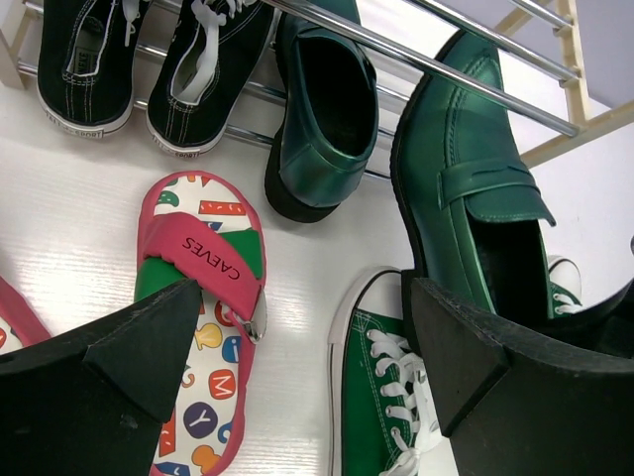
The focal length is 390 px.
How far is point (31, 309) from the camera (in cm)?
29.1
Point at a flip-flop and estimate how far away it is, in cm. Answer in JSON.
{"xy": [199, 227], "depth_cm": 28.8}
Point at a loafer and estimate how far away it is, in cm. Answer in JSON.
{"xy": [472, 207], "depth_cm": 29.0}
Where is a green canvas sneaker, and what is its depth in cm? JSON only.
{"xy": [386, 431], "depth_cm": 33.2}
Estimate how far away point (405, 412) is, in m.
0.324
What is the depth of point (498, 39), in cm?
31.1
